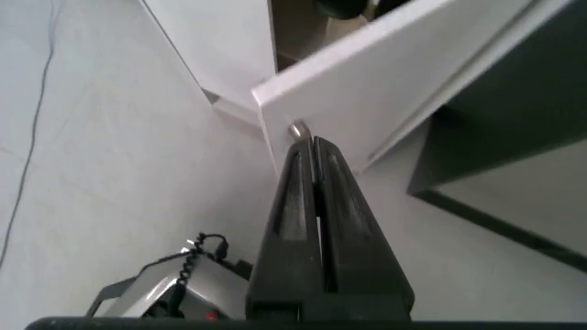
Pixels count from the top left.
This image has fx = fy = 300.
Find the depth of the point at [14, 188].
Somewhere near 1067 mm.
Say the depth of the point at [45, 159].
I'd say 1080 mm.
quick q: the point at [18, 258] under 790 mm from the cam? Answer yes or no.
no
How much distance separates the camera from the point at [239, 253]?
Depth: 975 mm.
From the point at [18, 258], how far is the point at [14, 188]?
About 250 mm, straight-line.
